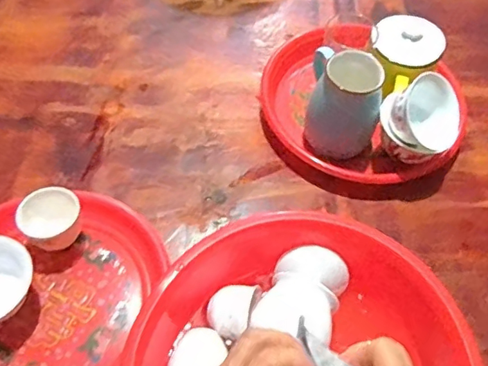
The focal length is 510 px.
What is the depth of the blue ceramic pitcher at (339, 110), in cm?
58.7
